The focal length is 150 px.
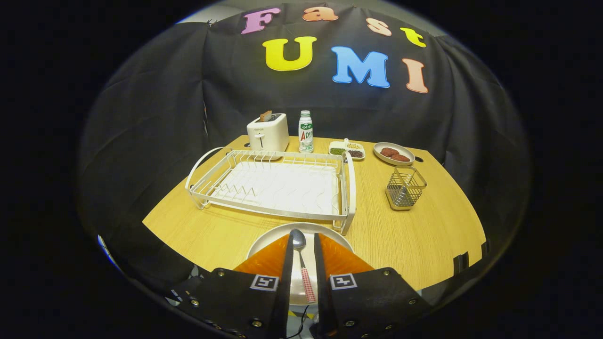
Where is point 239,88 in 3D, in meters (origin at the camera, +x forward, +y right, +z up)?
(0.713, -0.391, 0.591)

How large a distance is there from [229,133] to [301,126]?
0.581m

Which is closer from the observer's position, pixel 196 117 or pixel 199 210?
pixel 199 210

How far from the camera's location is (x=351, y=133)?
2.833ft

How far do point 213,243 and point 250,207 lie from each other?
12.8cm

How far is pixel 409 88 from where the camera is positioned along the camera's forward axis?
24.98 inches

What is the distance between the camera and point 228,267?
0.673 ft

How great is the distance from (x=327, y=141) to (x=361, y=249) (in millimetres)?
627

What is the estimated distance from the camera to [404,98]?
68.0 cm

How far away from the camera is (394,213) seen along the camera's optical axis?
32.6cm

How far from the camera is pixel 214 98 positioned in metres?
0.731

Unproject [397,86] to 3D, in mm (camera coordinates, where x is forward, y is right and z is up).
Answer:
(649, 551, 616)

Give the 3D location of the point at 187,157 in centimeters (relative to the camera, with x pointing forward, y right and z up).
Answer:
(76.2, -75.1, 13.6)

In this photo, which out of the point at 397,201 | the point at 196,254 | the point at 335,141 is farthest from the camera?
the point at 335,141

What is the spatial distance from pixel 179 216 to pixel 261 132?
0.411m

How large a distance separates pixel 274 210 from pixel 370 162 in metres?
0.453

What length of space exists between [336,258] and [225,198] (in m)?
0.357

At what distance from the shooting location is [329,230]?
267 millimetres

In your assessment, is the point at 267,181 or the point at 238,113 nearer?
the point at 267,181

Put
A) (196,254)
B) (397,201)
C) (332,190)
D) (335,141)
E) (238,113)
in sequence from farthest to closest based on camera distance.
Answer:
(238,113) > (335,141) > (332,190) > (397,201) > (196,254)

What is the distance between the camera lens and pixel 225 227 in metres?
0.292

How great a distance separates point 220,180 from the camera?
1.416 ft
